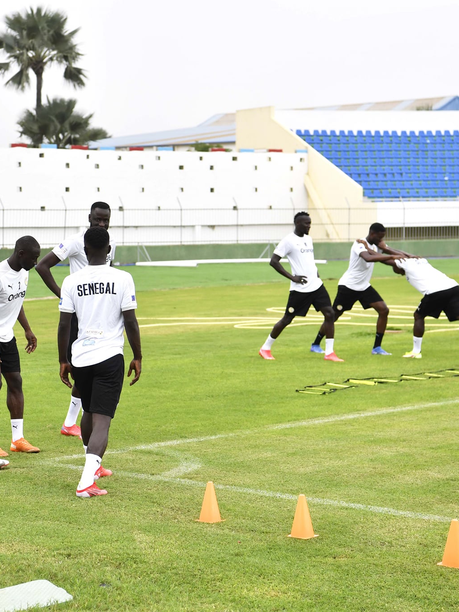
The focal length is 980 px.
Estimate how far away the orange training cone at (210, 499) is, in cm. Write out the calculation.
Endpoints: (211, 481), (200, 521)
Real span ≈ 25.7 cm
Apparent span = √((211 − 200)² + (521 − 481)²) = 41 px
Depth = focal length × real span ÷ apparent span = 980 × 25.7 ÷ 41 = 614.3 cm
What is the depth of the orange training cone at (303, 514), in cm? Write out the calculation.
Endpoints: (304, 495), (294, 537)
Real span ≈ 25.2 cm
Apparent span = √((304 − 294)² + (537 − 495)²) = 43 px
Depth = focal length × real span ÷ apparent span = 980 × 25.2 ÷ 43 = 574.3 cm
